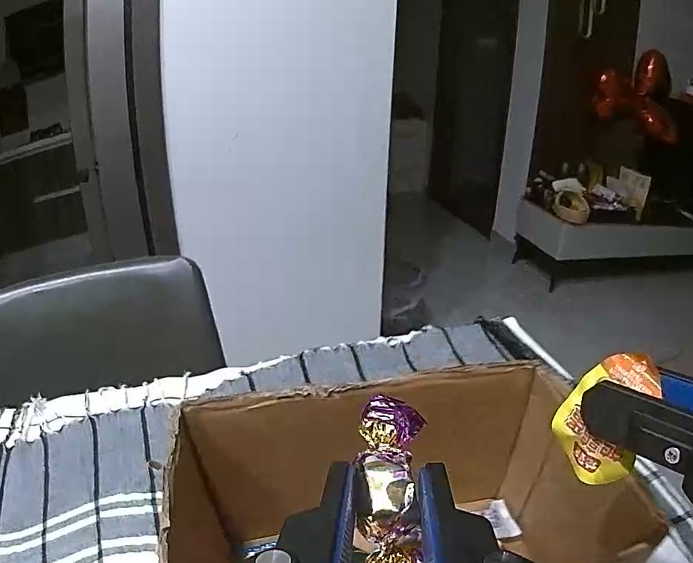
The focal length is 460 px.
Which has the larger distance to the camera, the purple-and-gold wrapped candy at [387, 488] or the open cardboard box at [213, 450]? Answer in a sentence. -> Of the purple-and-gold wrapped candy at [387, 488] and the open cardboard box at [213, 450], the one with the larger depth is the open cardboard box.
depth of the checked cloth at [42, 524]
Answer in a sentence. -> The z-distance from the camera to the checked cloth at [42, 524] is 30.7 centimetres.
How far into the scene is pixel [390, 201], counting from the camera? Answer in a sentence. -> Pixel [390, 201] lies at roughly 335.3 centimetres from the camera.
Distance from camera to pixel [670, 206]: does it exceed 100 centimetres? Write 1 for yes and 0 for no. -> 1
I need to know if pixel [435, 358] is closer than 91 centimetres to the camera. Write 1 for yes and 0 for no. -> 1
